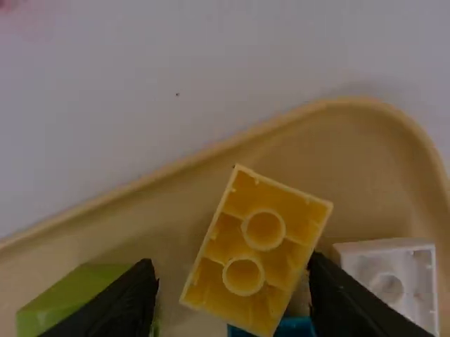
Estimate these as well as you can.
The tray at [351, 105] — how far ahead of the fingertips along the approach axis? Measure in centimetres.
3.1 centimetres
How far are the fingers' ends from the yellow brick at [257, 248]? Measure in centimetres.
2.2 centimetres
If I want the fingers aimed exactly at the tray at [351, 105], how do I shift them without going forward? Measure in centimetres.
right by 4.4 centimetres, up by 5.0 centimetres
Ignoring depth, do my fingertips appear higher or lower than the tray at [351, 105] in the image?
lower
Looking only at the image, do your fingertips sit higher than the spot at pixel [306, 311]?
yes
